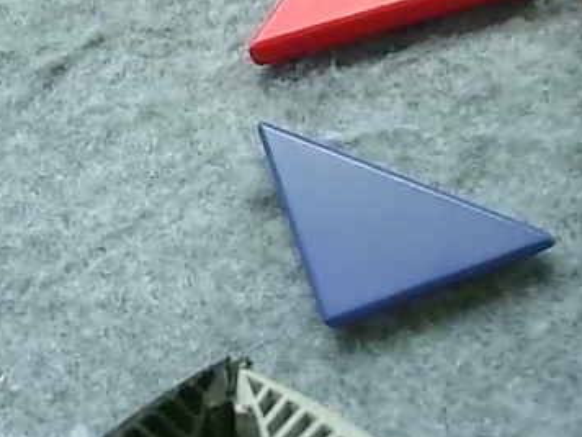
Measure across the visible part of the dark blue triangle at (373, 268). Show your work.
Real size: about 3.0 cm
Edges: (353, 320), (408, 178)
Size in the image = sqrt((408 - 353)^2 + (320 - 178)^2) = 152 px
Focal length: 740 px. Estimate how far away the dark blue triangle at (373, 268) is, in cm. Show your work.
Depth = focal length * real size / size in the image = 740 * 3.0 / 152 = 14.6 cm
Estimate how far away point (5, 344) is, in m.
0.174
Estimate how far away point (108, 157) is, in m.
0.179
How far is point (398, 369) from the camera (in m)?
0.149
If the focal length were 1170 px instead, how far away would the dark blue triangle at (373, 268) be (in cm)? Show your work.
Depth = focal length * real size / size in the image = 1170 * 3.0 / 152 = 23.1 cm
